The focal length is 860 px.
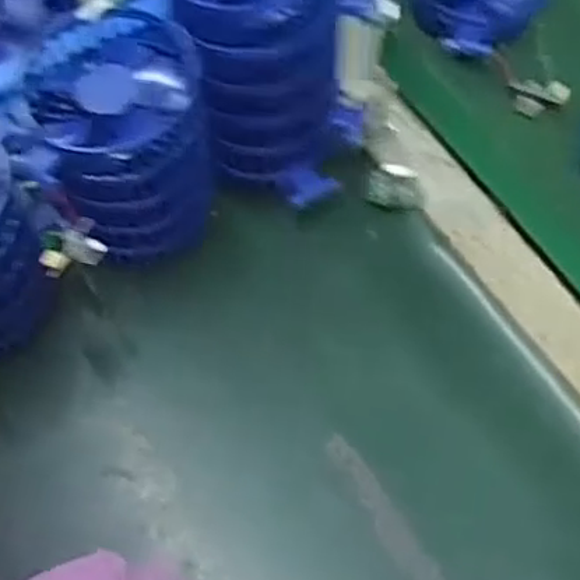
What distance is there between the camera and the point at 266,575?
0.45 metres

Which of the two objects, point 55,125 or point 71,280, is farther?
point 71,280

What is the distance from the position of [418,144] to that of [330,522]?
0.770 feet

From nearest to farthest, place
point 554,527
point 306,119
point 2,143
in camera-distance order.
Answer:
point 2,143
point 554,527
point 306,119

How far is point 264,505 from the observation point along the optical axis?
1.542ft

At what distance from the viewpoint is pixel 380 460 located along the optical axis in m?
0.47

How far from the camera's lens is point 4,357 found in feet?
1.48

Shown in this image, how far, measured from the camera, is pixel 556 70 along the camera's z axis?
588mm

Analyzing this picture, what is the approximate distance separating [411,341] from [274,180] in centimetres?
12.1

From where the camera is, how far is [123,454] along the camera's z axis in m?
0.47

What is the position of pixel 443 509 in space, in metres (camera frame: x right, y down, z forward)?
(0.077, 0.113, 0.455)

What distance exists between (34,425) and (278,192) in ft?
0.64

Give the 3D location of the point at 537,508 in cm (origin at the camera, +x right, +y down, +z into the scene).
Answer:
(12.0, 10.9, 44.8)

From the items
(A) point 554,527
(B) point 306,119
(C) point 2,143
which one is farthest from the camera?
(B) point 306,119

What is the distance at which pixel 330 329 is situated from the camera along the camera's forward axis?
0.50 m

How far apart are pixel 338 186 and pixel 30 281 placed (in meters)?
0.19

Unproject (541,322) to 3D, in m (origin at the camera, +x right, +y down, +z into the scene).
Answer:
(0.136, 0.018, 0.504)

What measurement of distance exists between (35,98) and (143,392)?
0.17 meters

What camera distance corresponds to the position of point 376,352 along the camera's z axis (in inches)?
19.50

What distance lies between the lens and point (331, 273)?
0.51 m

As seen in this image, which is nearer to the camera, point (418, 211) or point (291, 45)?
point (291, 45)

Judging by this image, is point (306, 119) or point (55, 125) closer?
point (55, 125)

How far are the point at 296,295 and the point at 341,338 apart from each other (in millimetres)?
36
